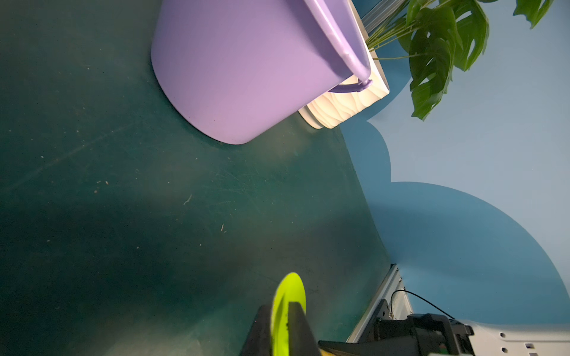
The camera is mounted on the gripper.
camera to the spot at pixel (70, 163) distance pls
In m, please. about 0.146 m
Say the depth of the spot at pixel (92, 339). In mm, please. about 129 mm
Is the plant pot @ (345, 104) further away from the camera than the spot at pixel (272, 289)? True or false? true
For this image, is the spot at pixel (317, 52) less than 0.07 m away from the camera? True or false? false
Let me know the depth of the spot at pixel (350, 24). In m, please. about 0.235 m
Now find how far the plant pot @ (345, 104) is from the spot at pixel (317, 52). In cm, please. about 31.2 cm
